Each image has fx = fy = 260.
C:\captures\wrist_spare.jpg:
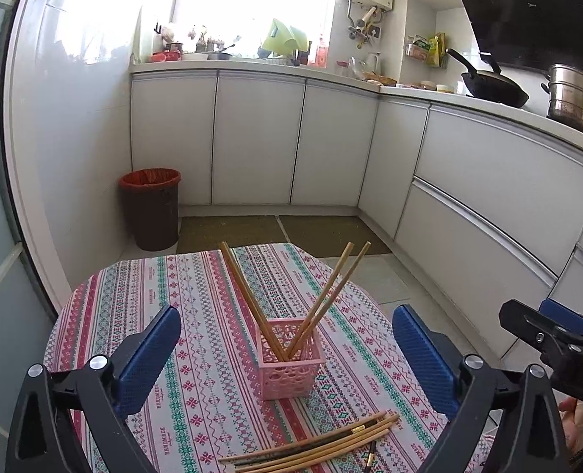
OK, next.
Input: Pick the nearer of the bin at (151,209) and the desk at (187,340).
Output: desk
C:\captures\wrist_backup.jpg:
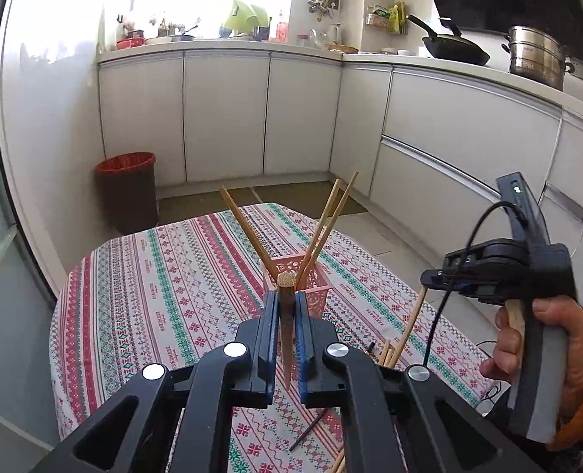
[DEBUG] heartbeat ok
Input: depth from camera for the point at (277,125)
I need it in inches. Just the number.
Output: 48.5
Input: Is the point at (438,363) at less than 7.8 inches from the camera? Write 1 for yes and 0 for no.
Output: 0
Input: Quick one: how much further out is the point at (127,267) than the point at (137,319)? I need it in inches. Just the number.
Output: 3.6
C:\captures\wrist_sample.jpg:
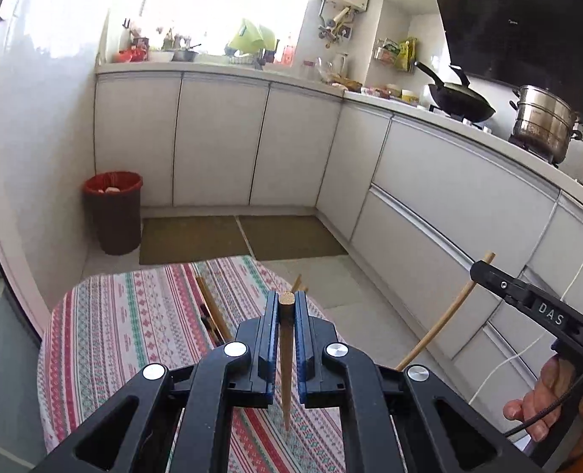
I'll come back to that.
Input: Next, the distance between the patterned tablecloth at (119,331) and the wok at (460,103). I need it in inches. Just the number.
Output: 51.9
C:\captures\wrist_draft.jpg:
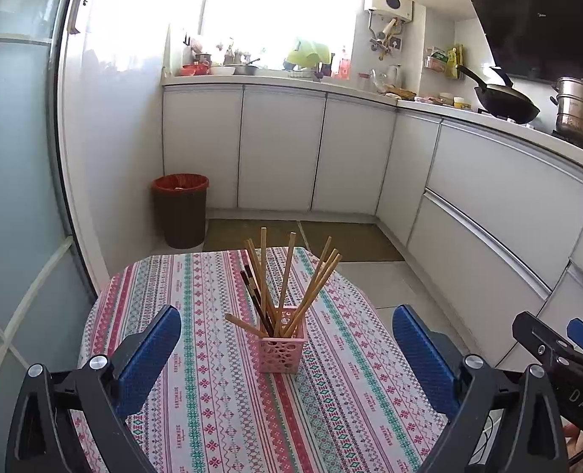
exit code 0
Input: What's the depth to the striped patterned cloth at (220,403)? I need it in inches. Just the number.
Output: 13.4
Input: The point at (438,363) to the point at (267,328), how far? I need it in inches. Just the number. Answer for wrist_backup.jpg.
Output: 14.5
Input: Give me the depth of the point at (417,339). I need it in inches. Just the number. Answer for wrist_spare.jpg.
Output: 3.4
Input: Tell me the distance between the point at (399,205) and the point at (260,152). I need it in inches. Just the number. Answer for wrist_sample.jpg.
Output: 27.6
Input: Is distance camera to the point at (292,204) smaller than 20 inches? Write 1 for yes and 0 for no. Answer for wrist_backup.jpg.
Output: 0
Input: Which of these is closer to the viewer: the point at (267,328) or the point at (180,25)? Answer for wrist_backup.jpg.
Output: point at (267,328)
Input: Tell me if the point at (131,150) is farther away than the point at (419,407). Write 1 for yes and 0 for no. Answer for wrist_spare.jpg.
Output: 1
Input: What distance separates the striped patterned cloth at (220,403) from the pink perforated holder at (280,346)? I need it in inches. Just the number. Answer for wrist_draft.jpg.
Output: 5.5
